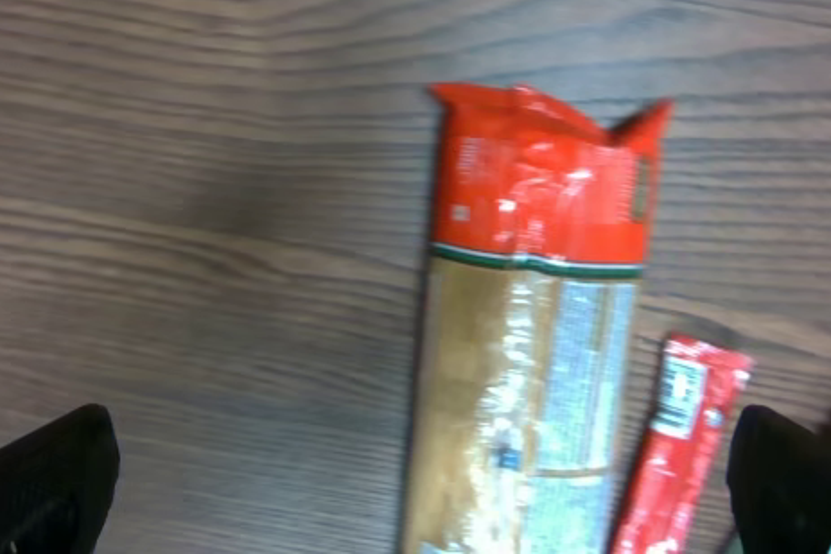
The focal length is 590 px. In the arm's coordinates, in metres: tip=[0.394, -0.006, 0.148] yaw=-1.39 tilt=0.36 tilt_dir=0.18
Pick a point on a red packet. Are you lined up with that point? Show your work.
Red packet: pixel (706, 368)
Going straight down, the gripper lands at: (412, 278)
Offset right in the picture ≈ 0.127 m
Offset up in the picture ≈ -0.038 m
Picture right, in the arm's axes = (cos(yaw), sin(yaw)) = (cos(-1.39), sin(-1.39)) = (0.180, -0.984)
Picture up, in the arm's axes = (-sin(yaw), cos(yaw)) = (0.984, 0.180)
Move = offset right × picture right + offset up × picture up = 0.127 × (0.180, -0.984) + (-0.038) × (0.984, 0.180) = (-0.015, -0.132) m
Goal = tip + move = (0.394, -0.006) + (-0.015, -0.132) = (0.379, -0.138) m
Distance to move = √((-0.015)² + (-0.132)²) = 0.133 m
Lined up (within 0.02 m)? 0.133 ≥ 0.02, so no
